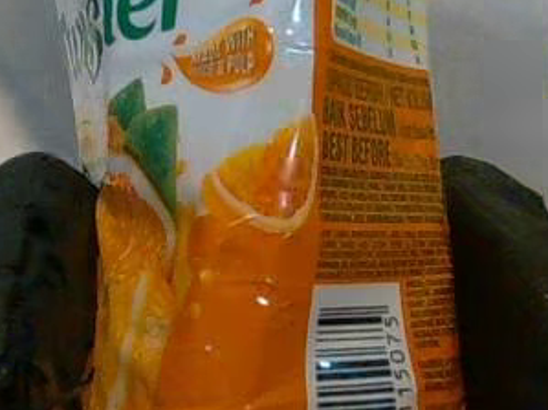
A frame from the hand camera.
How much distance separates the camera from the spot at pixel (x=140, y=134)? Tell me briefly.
The distance between the lens and the spot at pixel (x=140, y=134) is 7.7 cm.
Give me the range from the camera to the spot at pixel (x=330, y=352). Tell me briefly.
From where the picture was taken, the spot at pixel (x=330, y=352) is about 7.2 cm away.
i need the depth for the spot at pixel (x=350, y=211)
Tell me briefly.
The spot at pixel (x=350, y=211) is at a depth of 7.5 cm.
